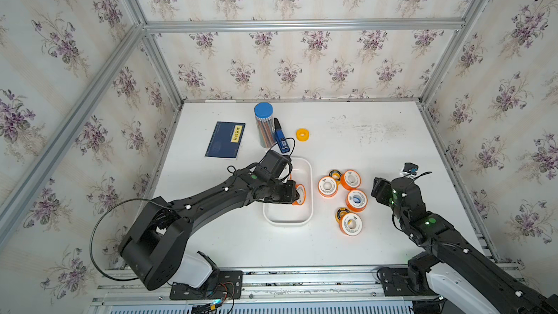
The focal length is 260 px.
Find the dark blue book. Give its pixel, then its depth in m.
(227, 137), 1.087 m
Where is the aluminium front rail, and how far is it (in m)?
(331, 285), 0.760 m
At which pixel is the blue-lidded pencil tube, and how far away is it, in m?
(264, 111), 0.935 m
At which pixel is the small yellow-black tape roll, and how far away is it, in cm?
(340, 213), 87.4 cm
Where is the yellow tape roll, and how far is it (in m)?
(302, 135), 1.103 m
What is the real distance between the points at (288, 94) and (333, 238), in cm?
68.1
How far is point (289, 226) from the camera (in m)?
0.857
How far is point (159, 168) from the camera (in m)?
1.055
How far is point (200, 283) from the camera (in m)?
0.614
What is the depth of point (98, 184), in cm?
76.8
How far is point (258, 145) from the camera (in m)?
1.071
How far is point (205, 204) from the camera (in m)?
0.500
